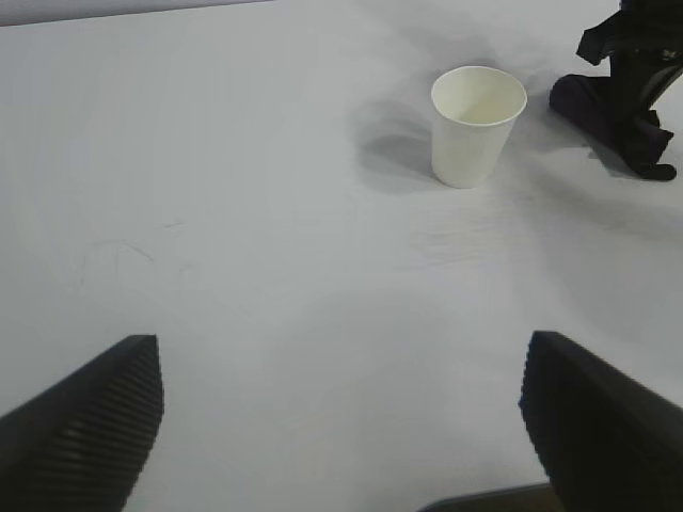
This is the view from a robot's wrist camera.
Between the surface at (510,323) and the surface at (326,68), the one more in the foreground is the surface at (510,323).
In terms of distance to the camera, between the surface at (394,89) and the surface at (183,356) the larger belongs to the surface at (394,89).
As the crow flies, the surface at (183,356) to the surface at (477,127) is 28 cm.
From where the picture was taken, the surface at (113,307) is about 43 cm away.
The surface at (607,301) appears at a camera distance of 43 cm.
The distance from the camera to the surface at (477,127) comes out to 43 cm.
